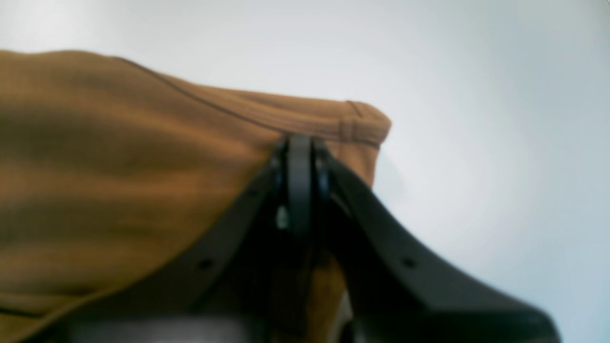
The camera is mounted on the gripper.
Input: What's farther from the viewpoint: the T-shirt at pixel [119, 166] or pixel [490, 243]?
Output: pixel [490, 243]
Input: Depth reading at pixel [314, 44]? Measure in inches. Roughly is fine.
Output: 6 inches
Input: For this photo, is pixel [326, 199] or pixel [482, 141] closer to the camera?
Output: pixel [326, 199]
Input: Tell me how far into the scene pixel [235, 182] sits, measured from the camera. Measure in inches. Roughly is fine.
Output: 5 inches
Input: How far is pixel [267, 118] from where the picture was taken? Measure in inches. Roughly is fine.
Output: 5 inches
